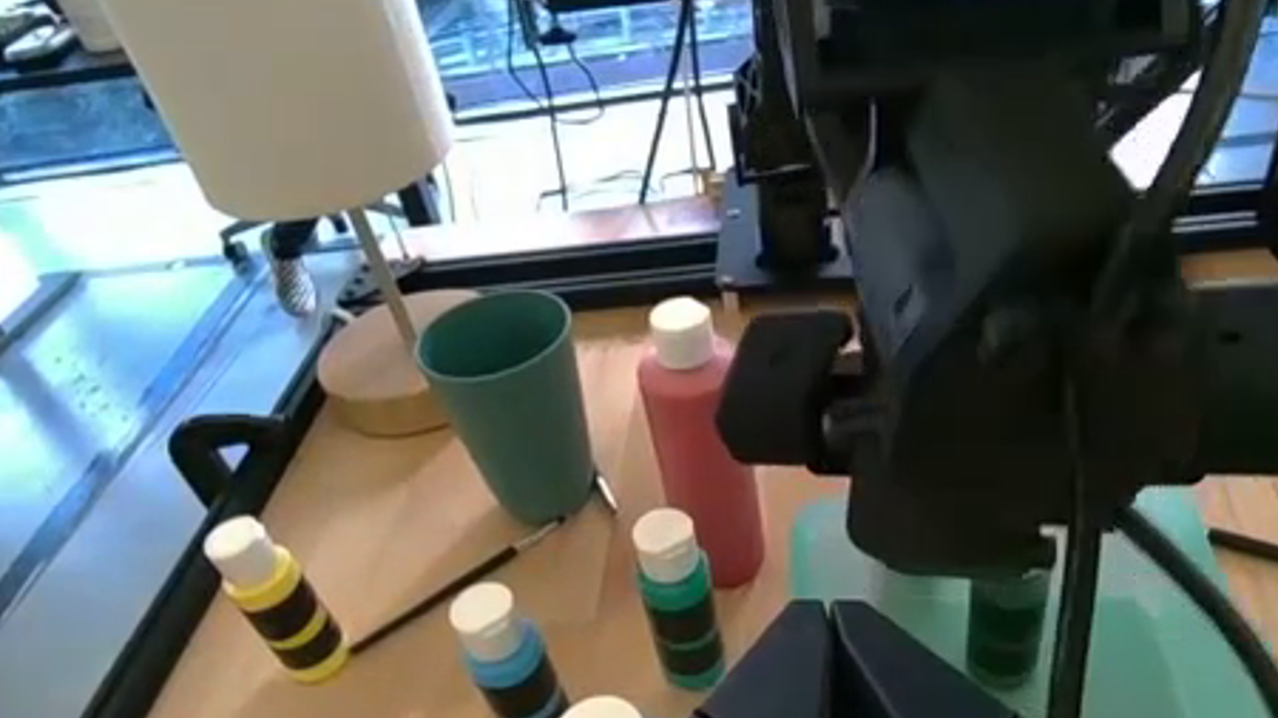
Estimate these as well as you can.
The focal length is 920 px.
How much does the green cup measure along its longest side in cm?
13.2 cm.
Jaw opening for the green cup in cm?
7.0 cm.
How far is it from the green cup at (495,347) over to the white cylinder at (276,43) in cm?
18.9 cm.
